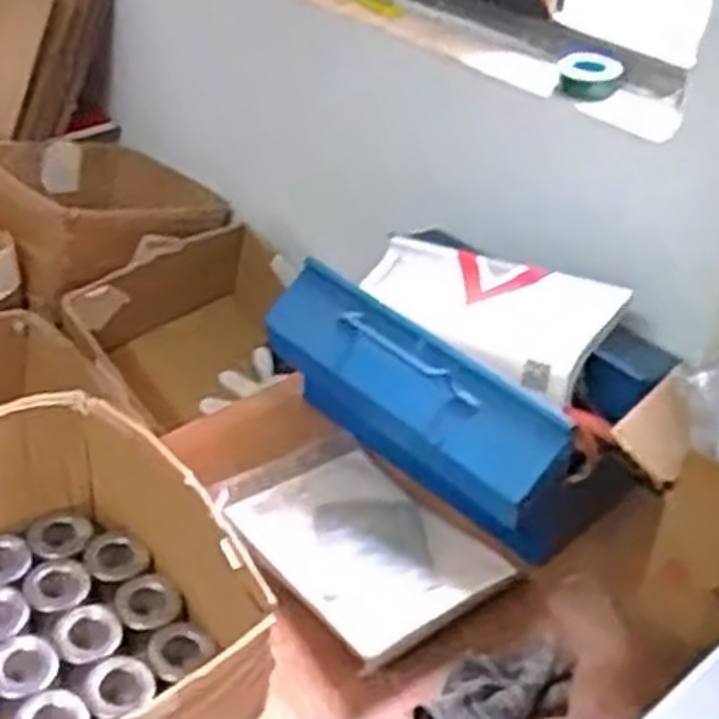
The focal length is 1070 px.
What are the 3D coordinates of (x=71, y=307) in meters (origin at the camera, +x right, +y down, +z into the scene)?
(-0.374, -0.068, 1.356)

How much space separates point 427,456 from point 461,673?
0.194 meters

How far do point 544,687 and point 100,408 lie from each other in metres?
0.463

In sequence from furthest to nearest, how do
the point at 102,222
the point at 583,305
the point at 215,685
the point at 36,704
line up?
the point at 102,222 > the point at 583,305 > the point at 36,704 > the point at 215,685

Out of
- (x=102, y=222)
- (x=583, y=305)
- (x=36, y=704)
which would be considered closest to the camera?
(x=36, y=704)

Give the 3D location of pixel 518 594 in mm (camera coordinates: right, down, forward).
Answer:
(151, 227, 1092)

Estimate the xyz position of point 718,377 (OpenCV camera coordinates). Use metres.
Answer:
(0.301, 0.013, 0.965)

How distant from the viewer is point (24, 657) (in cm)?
91.4

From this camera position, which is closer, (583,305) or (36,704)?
(36,704)

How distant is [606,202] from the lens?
1.557m

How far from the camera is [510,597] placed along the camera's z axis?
3.581ft

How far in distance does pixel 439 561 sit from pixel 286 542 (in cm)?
15.1

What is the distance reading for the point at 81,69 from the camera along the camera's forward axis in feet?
5.689

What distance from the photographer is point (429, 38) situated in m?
1.295

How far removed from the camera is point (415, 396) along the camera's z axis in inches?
40.83

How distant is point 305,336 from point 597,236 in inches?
25.84

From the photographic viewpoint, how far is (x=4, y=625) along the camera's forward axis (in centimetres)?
94.2

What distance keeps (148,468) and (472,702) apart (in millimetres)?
340

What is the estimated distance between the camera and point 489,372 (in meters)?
1.026

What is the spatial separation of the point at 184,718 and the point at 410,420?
0.373 metres

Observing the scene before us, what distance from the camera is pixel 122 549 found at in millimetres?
1016
